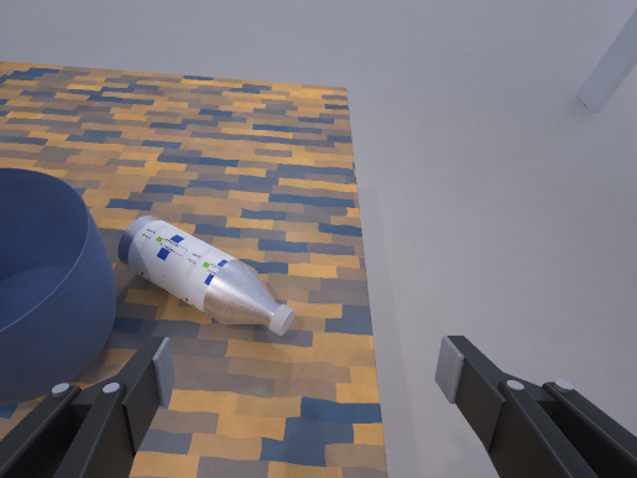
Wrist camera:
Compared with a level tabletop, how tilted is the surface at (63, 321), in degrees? approximately 88°
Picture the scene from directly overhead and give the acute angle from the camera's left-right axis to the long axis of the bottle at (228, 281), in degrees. approximately 28°
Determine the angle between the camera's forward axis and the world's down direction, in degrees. approximately 44°
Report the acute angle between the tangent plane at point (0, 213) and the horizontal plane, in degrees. approximately 85°
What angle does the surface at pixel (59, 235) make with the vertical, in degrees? approximately 12°
